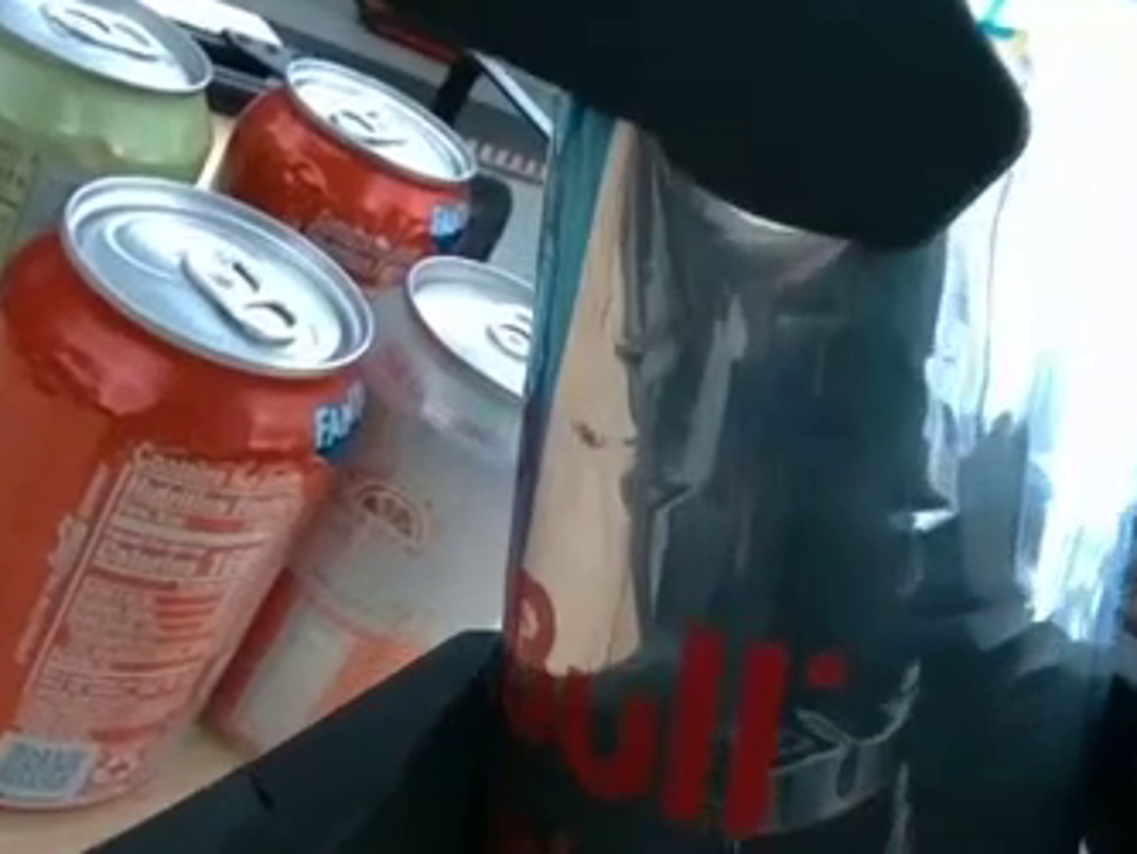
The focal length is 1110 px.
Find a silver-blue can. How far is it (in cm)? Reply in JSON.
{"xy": [838, 425], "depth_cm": 7.8}
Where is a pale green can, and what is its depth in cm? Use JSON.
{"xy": [32, 97], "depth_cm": 22.5}
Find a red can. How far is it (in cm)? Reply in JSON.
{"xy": [155, 397], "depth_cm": 18.2}
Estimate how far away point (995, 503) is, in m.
0.080
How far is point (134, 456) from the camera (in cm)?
18.4
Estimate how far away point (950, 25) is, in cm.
6.9
